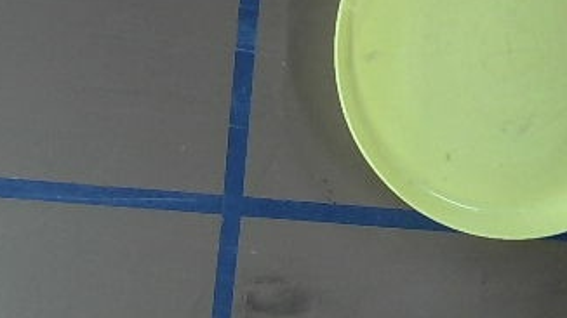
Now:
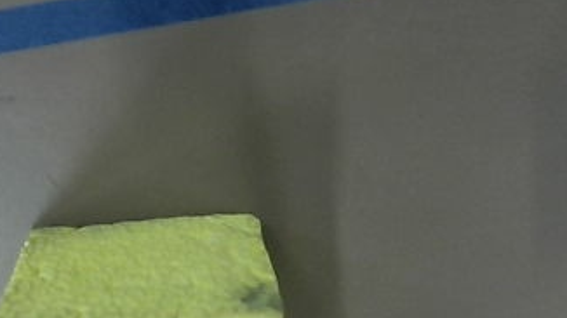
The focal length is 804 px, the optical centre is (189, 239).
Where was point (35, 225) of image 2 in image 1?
out of view
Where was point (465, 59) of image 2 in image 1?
[94, 245]
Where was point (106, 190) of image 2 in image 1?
out of view
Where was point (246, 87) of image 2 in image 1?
out of view
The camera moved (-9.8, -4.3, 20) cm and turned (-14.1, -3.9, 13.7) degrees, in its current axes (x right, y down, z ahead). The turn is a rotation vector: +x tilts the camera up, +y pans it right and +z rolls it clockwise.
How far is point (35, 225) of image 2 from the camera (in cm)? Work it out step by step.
Same point in image 1: out of view, so can't triangulate
Depth by eye: about 20.9 cm
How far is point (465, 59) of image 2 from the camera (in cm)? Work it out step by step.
Same point in image 1: (94, 245)
Lens distortion: small
Without the rotation = (94, 245) rotated by (14.1, 3.9, -13.7) degrees = (127, 62)
Parallax in x = 127 - 465 = -338 px
Pixels from centre = 127 - 189 = -62 px
Depth = (focal length * move right - pixels from centre * move ahead) / parallax = (804 * (-9.8) - (-62) * 20) / (-338) = (-7879.2 - (-1240)) / (-338) = -6639.2 / (-338) = 19.6 cm
